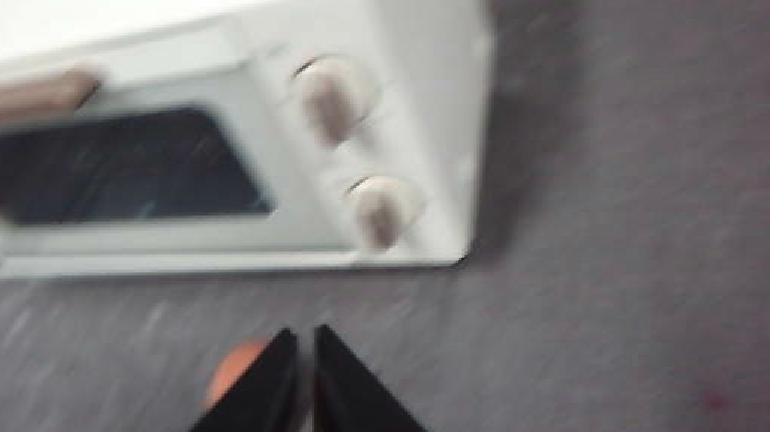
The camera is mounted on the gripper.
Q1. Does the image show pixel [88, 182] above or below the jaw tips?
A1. Above.

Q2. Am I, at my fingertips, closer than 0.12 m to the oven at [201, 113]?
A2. Nope.

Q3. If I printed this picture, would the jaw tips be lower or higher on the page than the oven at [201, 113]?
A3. Lower.

